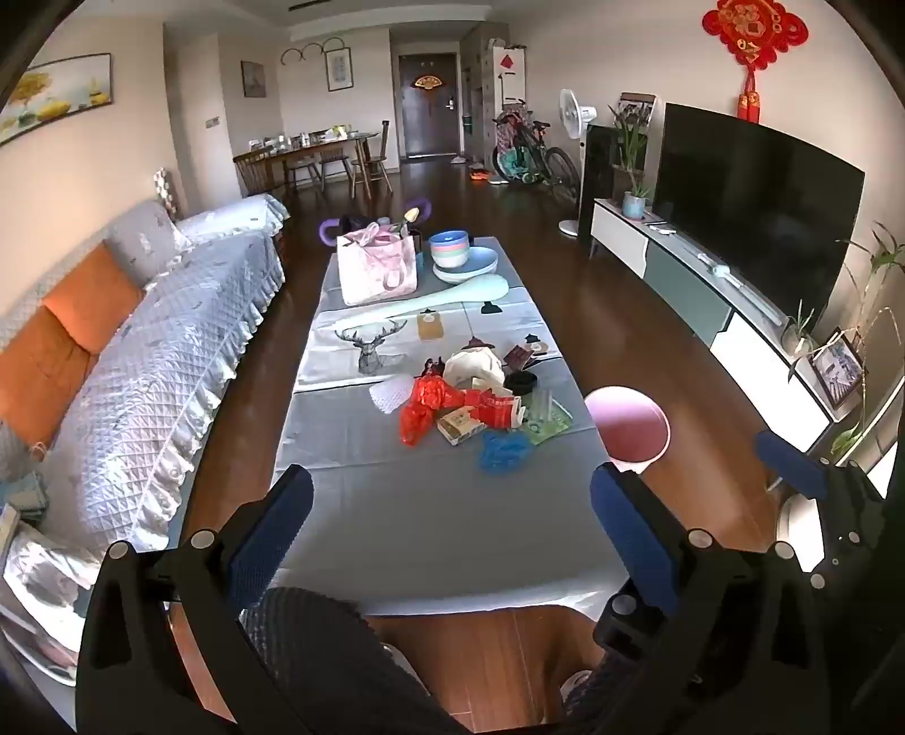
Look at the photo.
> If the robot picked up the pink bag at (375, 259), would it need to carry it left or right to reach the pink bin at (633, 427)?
Right
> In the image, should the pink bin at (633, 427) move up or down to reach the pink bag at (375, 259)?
Up
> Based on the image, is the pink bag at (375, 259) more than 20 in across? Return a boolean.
False
